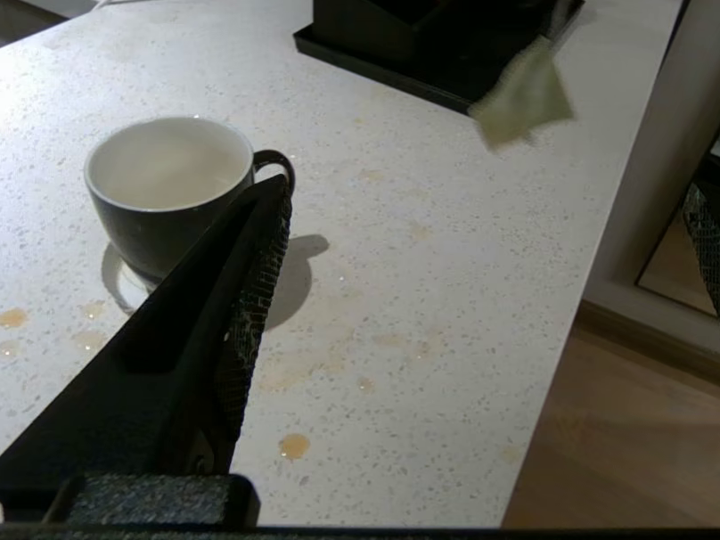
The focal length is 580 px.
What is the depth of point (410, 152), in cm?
52.6
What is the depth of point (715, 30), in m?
0.998
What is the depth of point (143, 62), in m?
0.577
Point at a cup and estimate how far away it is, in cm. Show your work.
Pixel: (173, 167)
Edge pixels: (106, 229), (241, 133)
Apparent span = √((241 - 106)² + (229 - 133)²) = 166 px
Physical span ≈ 9.6 cm
Distance = focal length × physical span / apparent span = 580 × 9.6 / 166 = 33.5 cm
